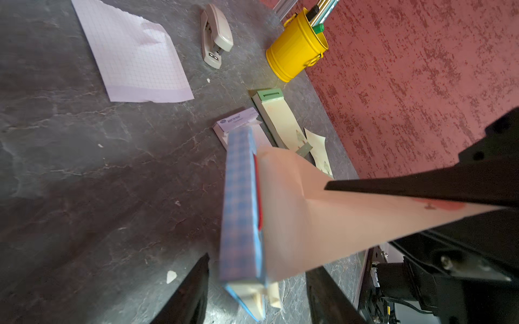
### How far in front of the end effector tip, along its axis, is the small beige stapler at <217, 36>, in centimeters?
roughly 25 cm

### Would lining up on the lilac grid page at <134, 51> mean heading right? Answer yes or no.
no

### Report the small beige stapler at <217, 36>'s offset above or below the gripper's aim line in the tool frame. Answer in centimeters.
up 12 cm

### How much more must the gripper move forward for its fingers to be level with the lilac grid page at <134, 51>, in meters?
roughly 0.17 m

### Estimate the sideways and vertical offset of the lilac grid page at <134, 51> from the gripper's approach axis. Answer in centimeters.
left 14 cm, up 10 cm

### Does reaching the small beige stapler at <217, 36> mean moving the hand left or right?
left

